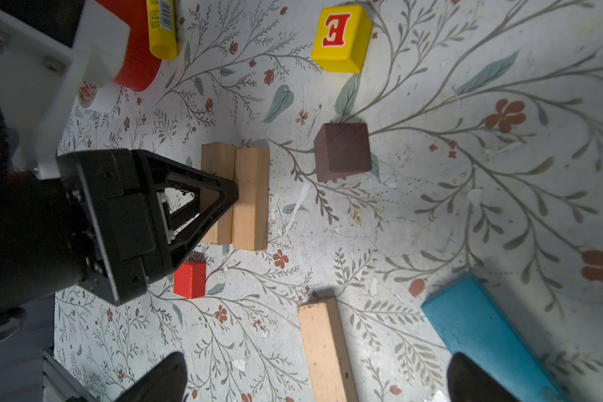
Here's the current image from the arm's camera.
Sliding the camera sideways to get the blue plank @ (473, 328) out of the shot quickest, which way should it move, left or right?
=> left
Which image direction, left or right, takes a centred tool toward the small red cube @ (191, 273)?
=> left
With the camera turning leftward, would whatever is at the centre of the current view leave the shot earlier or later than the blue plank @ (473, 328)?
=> later
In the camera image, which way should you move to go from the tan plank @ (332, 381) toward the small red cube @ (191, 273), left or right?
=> left
